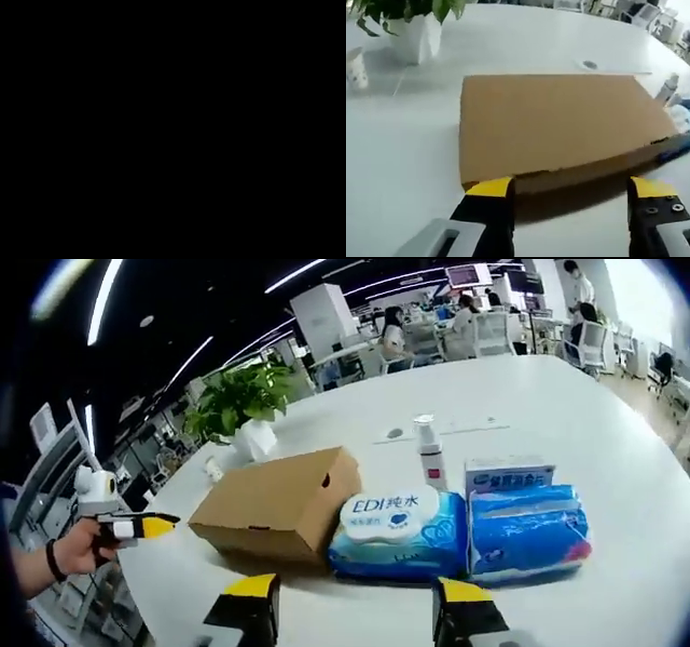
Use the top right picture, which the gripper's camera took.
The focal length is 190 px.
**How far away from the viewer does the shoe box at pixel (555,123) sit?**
The shoe box at pixel (555,123) is at a depth of 21.3 centimeters.

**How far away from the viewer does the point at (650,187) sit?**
The point at (650,187) is at a depth of 8.5 centimeters.

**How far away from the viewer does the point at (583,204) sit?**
The point at (583,204) is at a depth of 23.8 centimeters.

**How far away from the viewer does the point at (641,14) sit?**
The point at (641,14) is at a depth of 212.7 centimeters.

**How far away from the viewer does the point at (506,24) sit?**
The point at (506,24) is at a depth of 63.0 centimeters.

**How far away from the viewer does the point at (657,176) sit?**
The point at (657,176) is at a depth of 26.3 centimeters.

